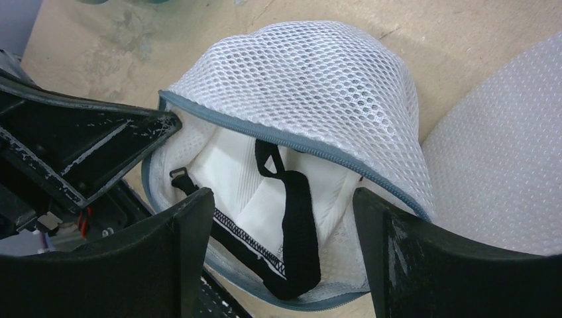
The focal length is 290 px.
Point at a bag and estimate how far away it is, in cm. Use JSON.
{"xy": [293, 99], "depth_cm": 13.6}
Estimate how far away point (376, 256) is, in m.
0.11
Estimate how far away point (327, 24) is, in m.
0.17
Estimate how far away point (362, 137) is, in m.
0.12
